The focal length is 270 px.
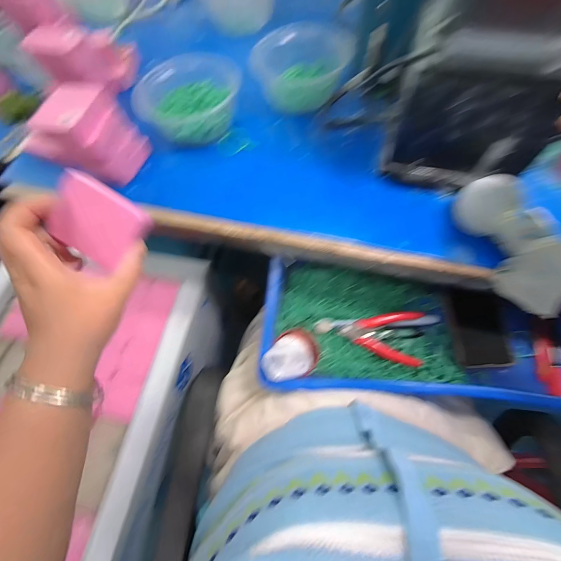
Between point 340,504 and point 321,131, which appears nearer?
point 340,504

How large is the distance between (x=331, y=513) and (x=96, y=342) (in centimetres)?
20.6

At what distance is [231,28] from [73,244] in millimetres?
553

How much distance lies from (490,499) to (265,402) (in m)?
0.252

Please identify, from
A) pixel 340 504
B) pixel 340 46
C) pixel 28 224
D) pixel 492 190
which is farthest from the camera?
pixel 340 46

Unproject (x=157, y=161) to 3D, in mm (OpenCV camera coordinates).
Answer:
(-179, -173, 388)

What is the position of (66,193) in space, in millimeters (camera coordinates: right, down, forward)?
(-180, -73, 224)

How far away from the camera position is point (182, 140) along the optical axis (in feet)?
1.235

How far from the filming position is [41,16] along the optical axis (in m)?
0.336

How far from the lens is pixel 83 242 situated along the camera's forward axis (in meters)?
0.234

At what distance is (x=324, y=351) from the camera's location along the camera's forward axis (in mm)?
393

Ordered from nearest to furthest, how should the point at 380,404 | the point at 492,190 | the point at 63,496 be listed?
the point at 63,496, the point at 492,190, the point at 380,404

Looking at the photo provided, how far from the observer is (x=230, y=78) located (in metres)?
0.375

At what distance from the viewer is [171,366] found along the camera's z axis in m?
0.424

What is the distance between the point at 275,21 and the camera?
0.505 m

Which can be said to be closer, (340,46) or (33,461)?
(33,461)

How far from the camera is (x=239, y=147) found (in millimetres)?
394

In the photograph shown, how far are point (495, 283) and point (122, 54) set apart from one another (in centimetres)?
64.9

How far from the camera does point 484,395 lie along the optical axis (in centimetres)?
32.7

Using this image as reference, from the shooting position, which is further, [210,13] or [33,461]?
[210,13]

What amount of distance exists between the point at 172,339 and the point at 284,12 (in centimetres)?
63.4

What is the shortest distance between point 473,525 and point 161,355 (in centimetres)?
40.3

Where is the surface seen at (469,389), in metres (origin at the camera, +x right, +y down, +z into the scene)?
(0.232, 0.134, 0.328)
